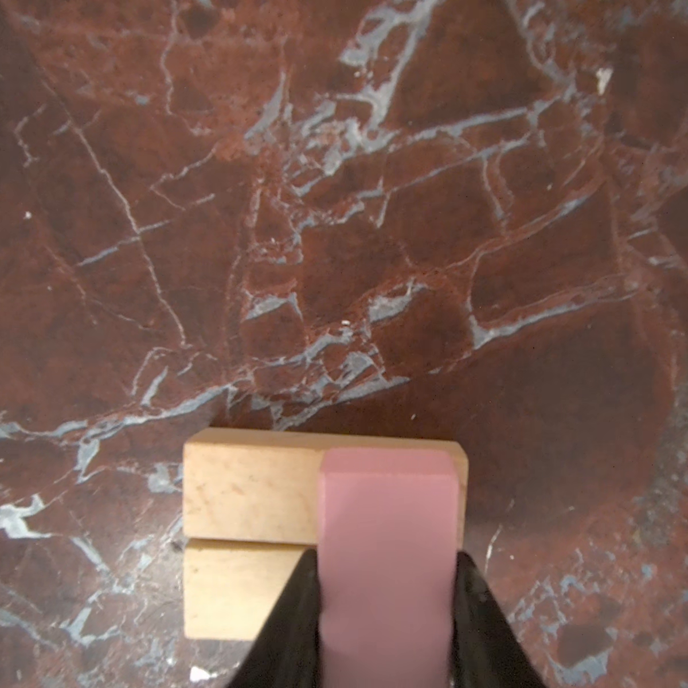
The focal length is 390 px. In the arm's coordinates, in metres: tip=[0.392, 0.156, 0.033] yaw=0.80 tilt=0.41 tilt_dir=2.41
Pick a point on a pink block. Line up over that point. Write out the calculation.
Pink block: at (389, 493)
Where the gripper would land: (376, 568)
Error right in the picture ≈ 0.003 m
Error up in the picture ≈ 0.023 m
Picture right, in the arm's axes = (cos(yaw), sin(yaw)) = (cos(0.80), sin(0.80)) = (0.697, 0.717)
Picture up, in the arm's axes = (-sin(yaw), cos(yaw)) = (-0.717, 0.697)
Move = error right * picture right + error up * picture up = 0.003 * (0.697, 0.717) + 0.023 * (-0.717, 0.697) = (-0.014, 0.018) m
Goal = tip + move = (0.392, 0.156) + (-0.014, 0.018) = (0.378, 0.174) m
Distance to move = sqrt((-0.014)^2 + 0.018^2) = 0.023 m
Lined up before moving (within 0.02 m)? 0.023 >= 0.02, so no
